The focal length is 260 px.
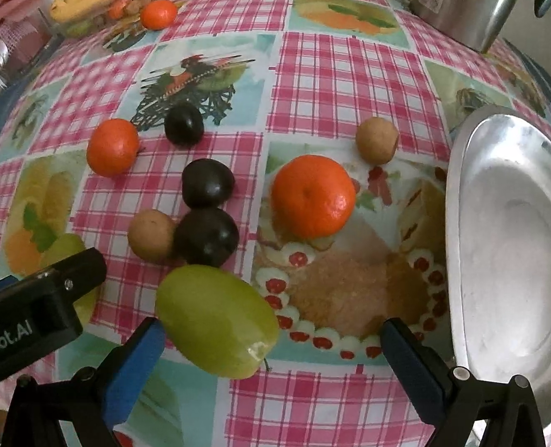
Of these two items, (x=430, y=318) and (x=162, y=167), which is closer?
(x=430, y=318)

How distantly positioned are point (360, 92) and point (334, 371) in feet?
0.559

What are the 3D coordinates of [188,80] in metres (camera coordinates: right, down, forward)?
(-0.064, -0.109, 0.163)

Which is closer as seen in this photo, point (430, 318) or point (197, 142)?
point (430, 318)

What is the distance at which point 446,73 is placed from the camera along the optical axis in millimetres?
163

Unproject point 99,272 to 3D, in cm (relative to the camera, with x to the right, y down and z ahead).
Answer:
(-8.9, 2.3, 10.5)

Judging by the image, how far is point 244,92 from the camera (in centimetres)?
15.5

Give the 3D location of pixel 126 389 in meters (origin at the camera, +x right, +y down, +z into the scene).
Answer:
(-0.050, 0.054, 0.061)

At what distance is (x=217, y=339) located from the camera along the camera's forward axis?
8.0 cm

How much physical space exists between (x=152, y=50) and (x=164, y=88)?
7.6 centimetres

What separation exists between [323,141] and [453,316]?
11.2cm

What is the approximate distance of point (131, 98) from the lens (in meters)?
0.163

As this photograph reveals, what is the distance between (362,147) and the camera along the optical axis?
124 millimetres

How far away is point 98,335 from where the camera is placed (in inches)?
4.29

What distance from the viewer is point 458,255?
0.085 m

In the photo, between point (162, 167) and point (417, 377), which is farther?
point (162, 167)

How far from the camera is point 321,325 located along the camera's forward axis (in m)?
0.110

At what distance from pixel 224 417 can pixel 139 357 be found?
57mm

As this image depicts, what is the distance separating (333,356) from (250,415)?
0.166 ft

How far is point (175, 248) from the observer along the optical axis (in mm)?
110

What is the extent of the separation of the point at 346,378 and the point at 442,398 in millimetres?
59

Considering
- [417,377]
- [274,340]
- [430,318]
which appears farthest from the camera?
[430,318]

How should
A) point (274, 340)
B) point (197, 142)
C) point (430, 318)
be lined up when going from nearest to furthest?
point (274, 340) < point (430, 318) < point (197, 142)
